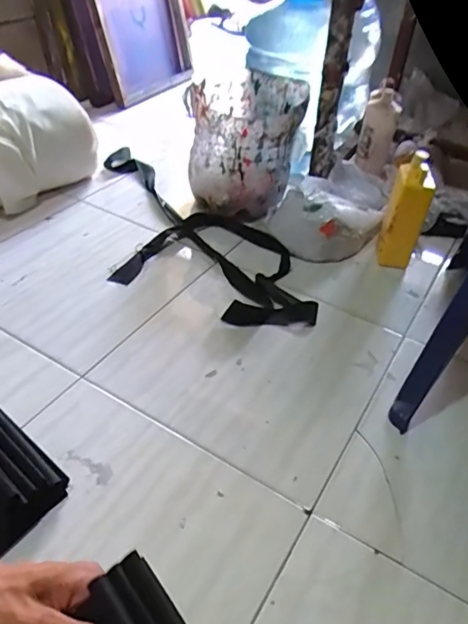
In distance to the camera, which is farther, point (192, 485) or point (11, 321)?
point (11, 321)

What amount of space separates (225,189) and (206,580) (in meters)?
0.73

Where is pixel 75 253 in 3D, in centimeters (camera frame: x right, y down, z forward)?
(-30.6, -11.3, 96.4)

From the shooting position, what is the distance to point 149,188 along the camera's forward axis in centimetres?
115.0

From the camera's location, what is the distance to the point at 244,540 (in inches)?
23.46

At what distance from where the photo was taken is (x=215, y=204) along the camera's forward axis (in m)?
1.07

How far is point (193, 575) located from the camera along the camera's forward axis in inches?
22.24

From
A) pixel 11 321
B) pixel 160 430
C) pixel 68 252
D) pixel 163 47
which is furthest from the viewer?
pixel 163 47

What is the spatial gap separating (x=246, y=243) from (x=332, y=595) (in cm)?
66.4

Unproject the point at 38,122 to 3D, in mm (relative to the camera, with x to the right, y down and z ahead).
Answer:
(-394, -382, 1002)

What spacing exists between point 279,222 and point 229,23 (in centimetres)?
145.3

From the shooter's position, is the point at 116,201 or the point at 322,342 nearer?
the point at 322,342

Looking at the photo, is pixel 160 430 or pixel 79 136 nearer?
pixel 160 430

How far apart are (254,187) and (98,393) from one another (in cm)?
53.1

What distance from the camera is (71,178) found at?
44.30 inches

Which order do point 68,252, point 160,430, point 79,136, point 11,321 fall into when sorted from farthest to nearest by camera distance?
point 79,136 > point 68,252 > point 11,321 > point 160,430

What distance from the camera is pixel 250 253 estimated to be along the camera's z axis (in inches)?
39.12

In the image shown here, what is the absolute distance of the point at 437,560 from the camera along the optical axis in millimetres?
585

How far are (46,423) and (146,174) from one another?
2.172 feet

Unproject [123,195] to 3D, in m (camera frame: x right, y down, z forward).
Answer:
(-0.252, -0.265, 1.139)

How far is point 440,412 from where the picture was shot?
741 mm

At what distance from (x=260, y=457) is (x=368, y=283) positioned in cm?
43.8

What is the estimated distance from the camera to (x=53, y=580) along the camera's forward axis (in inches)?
13.18
